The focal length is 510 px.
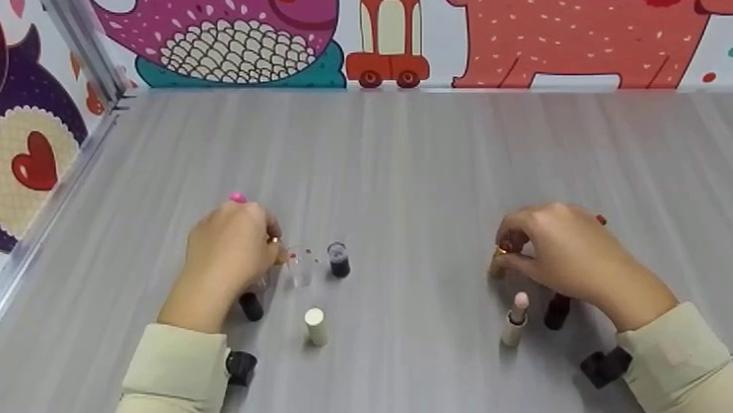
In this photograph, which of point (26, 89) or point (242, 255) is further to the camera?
point (26, 89)

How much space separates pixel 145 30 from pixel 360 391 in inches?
25.91

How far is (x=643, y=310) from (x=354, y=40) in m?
0.582

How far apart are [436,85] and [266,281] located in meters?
0.442

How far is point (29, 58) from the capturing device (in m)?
0.761

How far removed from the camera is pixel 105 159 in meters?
0.771

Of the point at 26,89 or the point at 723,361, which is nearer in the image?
the point at 723,361

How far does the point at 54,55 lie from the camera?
0.812 metres

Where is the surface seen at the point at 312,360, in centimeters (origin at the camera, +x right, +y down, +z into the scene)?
(-5.6, 15.9, 54.0)

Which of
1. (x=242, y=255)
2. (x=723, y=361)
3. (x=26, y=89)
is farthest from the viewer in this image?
(x=26, y=89)

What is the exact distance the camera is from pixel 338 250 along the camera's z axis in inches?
22.70

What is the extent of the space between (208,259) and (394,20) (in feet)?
1.568

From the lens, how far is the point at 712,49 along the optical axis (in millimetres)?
756

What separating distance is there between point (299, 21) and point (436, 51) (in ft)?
0.708

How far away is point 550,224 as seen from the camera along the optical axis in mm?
466

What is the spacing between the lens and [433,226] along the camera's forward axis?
25.19 inches

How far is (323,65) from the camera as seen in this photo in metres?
0.847

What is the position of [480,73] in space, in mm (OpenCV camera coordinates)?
(187, -216, 829)

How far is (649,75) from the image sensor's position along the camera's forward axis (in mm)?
798

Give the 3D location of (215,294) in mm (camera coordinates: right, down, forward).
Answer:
(-133, 78, 466)

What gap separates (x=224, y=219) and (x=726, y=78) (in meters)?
0.799

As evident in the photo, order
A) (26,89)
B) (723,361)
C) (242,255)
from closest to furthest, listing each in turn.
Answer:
(723,361) < (242,255) < (26,89)
